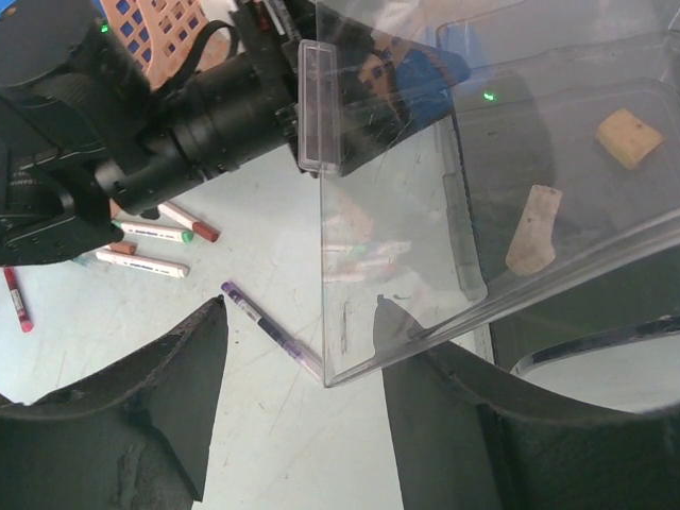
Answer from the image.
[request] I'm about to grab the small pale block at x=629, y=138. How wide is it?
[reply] around 1.3 inches
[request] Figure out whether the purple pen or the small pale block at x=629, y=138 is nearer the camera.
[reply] the small pale block
